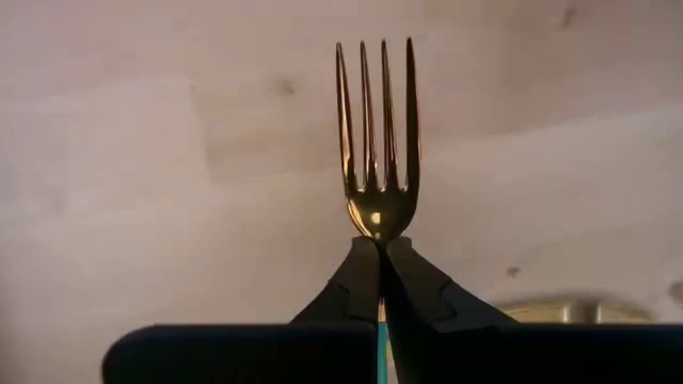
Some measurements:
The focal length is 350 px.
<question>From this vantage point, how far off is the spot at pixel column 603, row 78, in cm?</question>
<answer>Approx. 13.3cm.</answer>
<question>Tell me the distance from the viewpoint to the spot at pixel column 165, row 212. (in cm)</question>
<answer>Approx. 13.4cm.</answer>
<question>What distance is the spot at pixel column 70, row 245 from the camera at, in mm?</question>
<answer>Approx. 132mm.</answer>
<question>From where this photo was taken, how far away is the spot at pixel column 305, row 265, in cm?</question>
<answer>Approx. 13.9cm.</answer>
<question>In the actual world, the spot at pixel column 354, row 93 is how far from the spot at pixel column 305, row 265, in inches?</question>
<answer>Approx. 2.7in.</answer>
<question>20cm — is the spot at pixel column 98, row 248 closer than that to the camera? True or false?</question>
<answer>True.</answer>
